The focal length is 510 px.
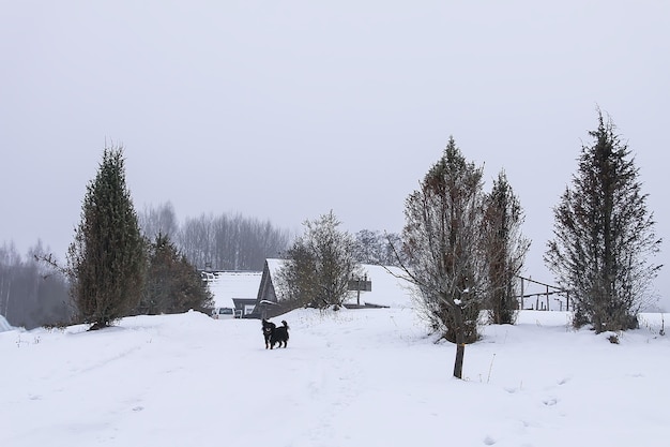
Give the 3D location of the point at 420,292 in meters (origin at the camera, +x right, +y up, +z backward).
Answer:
(2.31, -1.86, -13.70)

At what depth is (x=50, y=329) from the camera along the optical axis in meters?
15.3

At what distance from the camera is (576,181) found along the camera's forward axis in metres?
12.8

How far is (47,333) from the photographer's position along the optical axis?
14008 mm

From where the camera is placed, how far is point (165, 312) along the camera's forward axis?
28.9 m

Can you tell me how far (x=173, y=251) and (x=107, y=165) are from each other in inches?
619

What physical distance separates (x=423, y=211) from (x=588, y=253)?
409cm

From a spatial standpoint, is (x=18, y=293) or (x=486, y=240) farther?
(x=18, y=293)

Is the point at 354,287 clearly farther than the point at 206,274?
No

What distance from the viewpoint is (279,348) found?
13.4 meters

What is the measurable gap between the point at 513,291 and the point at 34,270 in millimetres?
73645

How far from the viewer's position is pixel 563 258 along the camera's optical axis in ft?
41.5

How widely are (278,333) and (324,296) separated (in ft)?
43.2

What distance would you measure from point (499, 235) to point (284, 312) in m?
22.4

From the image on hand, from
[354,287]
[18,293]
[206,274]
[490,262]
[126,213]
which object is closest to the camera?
[490,262]

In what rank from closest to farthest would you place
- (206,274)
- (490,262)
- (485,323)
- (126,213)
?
(490,262)
(485,323)
(126,213)
(206,274)

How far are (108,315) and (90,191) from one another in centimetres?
389

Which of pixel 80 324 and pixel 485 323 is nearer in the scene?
pixel 485 323

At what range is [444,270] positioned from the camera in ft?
33.9

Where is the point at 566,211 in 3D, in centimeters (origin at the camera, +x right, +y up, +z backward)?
(585, 30, -1275)

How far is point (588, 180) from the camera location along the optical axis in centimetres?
1257

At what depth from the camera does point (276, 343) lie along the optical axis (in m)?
14.7

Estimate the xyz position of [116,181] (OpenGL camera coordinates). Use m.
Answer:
(-7.01, 1.34, -16.17)
